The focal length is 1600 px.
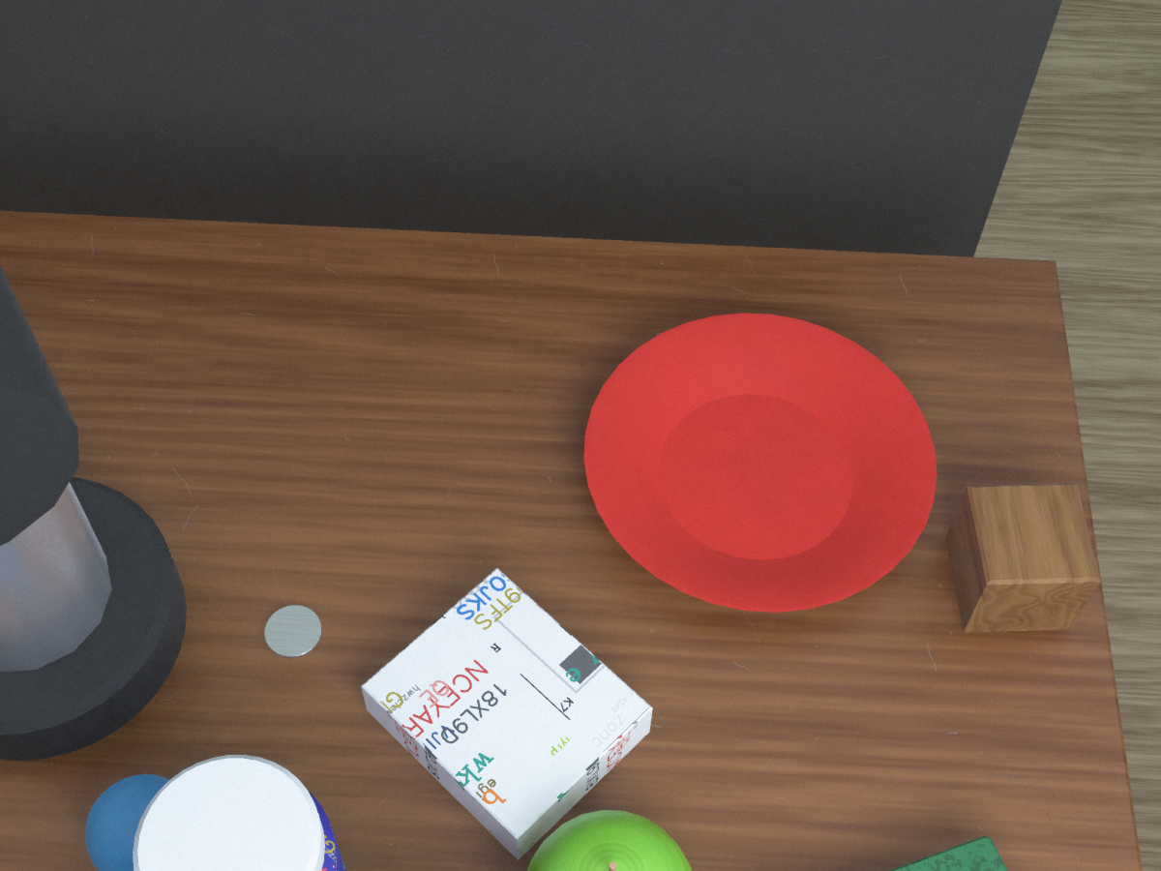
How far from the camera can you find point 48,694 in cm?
63.4

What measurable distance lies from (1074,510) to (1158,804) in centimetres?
76.2

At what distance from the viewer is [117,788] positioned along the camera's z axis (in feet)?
2.002

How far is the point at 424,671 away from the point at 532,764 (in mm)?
60

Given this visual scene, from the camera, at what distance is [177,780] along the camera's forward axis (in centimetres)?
52.1

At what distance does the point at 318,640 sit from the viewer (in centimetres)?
68.5

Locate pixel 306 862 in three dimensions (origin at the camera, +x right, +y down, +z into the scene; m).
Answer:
(-0.087, 0.135, 0.507)

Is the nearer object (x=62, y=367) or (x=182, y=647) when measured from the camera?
(x=182, y=647)

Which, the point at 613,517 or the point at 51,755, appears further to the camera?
the point at 613,517

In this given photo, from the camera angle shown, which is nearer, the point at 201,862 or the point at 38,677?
the point at 201,862

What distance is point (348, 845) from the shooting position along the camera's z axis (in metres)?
0.638

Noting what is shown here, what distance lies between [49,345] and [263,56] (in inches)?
9.52

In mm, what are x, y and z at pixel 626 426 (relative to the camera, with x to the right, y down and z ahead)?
(21, -4, 732)

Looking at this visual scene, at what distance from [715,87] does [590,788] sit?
0.445 metres

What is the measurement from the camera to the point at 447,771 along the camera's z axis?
2.065 ft

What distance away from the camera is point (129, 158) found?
39.33 inches

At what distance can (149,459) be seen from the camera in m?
0.735
